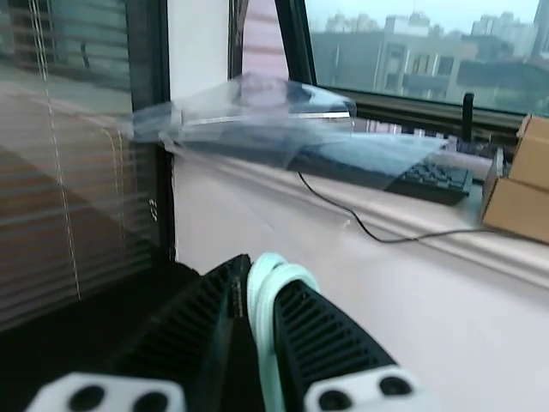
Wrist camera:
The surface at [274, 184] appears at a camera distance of 57.4 centimetres.
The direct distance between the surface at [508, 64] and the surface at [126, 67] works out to 60.0 centimetres.
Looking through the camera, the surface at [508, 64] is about 59.7 centimetres away.
